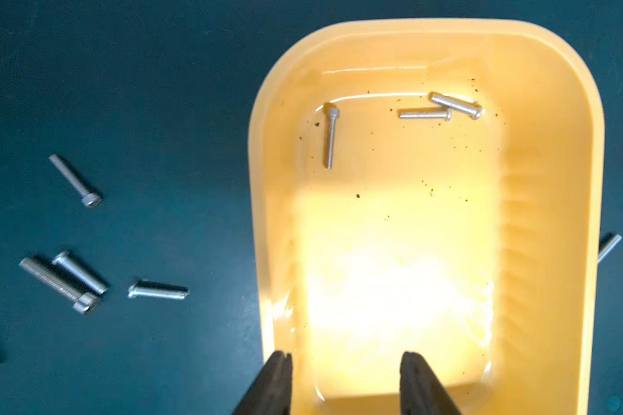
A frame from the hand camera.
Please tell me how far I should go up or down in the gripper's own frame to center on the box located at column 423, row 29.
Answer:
9.2 cm up
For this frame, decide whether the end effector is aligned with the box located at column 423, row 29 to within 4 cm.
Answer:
nope
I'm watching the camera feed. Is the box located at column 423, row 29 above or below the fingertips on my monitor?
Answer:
above
